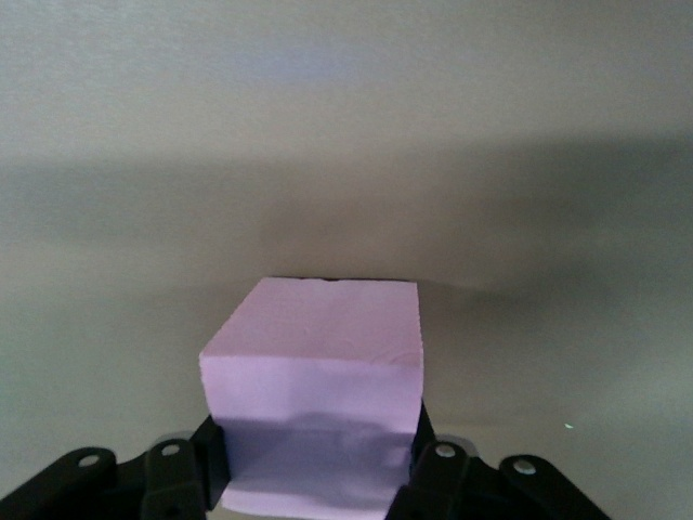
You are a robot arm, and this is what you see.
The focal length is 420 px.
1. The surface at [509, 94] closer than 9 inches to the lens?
Yes.
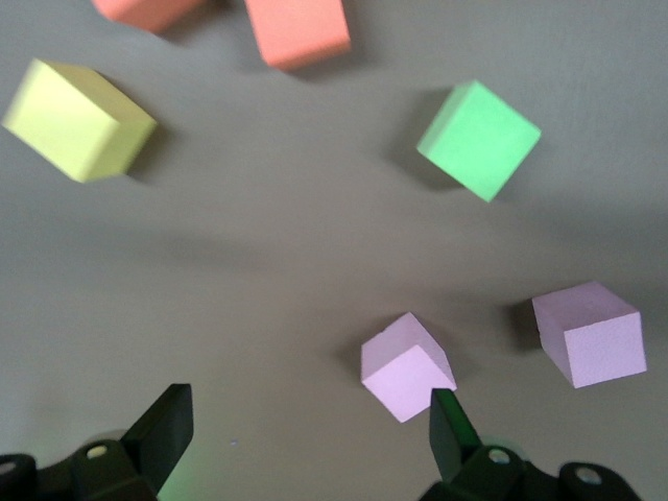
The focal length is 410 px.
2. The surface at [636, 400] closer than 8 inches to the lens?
No.
